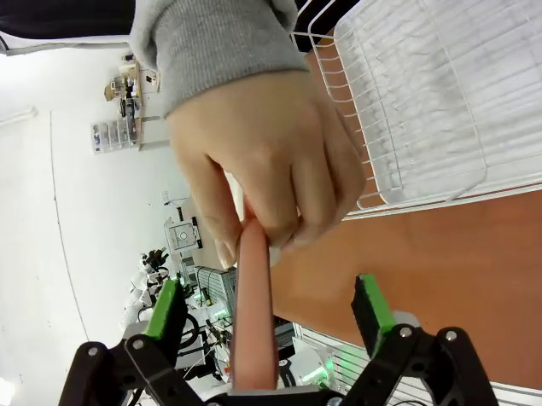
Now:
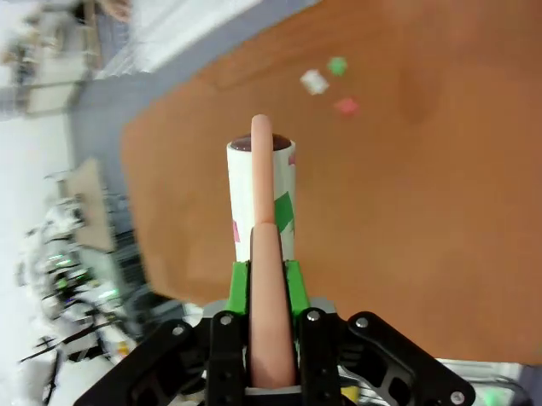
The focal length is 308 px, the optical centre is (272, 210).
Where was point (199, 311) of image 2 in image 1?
[304, 331]
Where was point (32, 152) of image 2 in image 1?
[149, 180]
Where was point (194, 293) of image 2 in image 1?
[296, 311]
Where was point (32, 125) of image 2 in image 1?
[147, 156]
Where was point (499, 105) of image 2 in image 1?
out of view
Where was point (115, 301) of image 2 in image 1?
[225, 320]
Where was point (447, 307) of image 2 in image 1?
out of view
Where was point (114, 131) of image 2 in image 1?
hidden
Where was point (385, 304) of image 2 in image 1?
[499, 319]
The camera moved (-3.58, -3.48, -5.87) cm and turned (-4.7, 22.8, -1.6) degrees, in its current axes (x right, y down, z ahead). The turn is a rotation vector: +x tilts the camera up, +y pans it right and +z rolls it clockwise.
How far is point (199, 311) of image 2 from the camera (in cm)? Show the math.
Match in image 1: (304, 331)
Lens distortion: too large to triangulate
Depth by eye ~ 103.2 cm
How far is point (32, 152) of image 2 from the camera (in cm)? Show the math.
Match in image 1: (149, 180)
Lens distortion: too large to triangulate
Depth by eye ~ 419.9 cm
